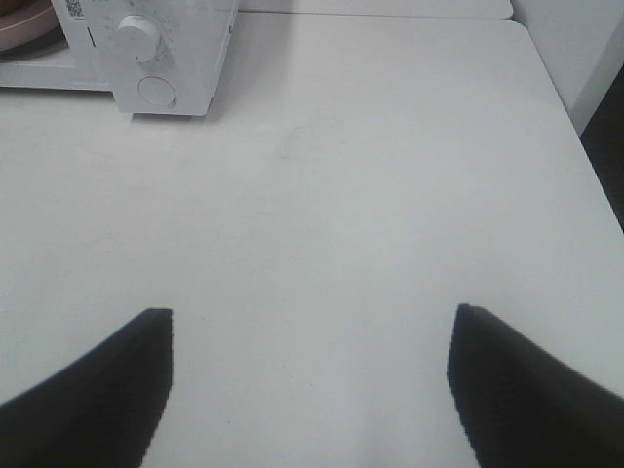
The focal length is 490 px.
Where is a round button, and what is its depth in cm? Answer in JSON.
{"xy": [157, 92], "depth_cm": 49.0}
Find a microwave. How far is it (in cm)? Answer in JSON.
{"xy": [154, 53], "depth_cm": 44.0}
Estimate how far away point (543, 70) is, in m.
0.60
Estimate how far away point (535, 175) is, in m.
0.49
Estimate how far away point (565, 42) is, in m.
0.57
